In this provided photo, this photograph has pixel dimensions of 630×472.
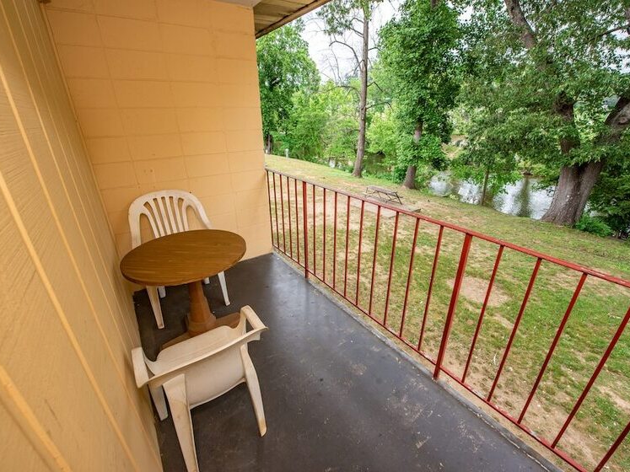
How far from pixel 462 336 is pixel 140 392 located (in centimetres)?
285

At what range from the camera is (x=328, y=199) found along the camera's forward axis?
7.53 m

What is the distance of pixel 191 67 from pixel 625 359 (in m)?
5.15

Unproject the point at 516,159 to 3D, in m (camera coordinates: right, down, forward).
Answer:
(6.48, -2.44, 8.70)

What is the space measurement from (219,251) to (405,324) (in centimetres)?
206

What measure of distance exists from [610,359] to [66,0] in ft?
18.4

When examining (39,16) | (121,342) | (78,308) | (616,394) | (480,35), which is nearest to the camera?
(78,308)

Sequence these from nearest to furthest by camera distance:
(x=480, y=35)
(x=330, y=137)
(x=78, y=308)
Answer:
(x=78, y=308) < (x=480, y=35) < (x=330, y=137)

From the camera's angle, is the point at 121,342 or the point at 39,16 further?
the point at 39,16

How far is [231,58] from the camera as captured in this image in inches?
103

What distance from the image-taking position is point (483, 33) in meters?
7.61

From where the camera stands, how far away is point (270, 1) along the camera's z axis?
2.53 meters

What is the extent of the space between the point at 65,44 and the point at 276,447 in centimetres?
304

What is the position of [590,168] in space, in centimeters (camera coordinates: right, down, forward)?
(725, -175, 709)

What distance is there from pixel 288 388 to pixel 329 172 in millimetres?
11440

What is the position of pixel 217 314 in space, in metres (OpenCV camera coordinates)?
(-0.88, 0.72, 2.49)

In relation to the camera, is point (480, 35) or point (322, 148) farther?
point (322, 148)

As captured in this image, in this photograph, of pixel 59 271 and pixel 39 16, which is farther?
pixel 39 16

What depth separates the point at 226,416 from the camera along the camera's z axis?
1.65 meters

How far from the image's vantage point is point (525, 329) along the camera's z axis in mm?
3072

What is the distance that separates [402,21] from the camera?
27.0 feet

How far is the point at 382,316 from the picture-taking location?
3.00 m

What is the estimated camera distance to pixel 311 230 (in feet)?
17.5
